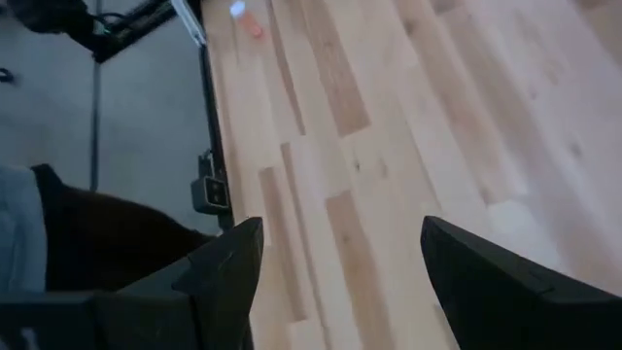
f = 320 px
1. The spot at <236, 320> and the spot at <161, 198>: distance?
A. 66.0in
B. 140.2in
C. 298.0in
A
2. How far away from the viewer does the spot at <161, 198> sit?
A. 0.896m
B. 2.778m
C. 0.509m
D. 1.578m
D
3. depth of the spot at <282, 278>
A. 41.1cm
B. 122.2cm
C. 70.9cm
A
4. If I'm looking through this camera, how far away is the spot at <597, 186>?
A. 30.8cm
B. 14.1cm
A
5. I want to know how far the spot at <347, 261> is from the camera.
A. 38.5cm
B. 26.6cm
A
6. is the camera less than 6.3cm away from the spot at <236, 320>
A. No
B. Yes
A
